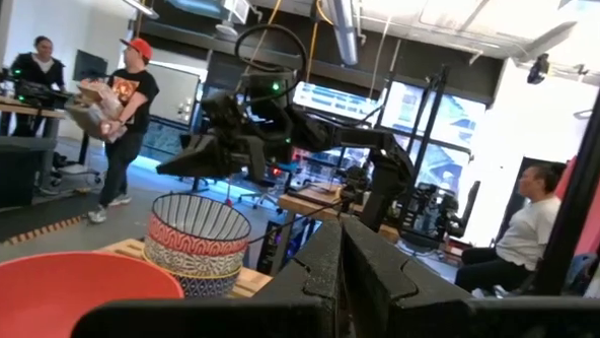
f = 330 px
[request] how far away is the point at (517,329) from the camera in this shot
[reply] 3 centimetres
[request] please estimate depth for the point at (17,100)
[reply] 287 centimetres
[request] Estimate the distance that separates the point at (20,110) and the point at (597,153).
[reply] 357 centimetres
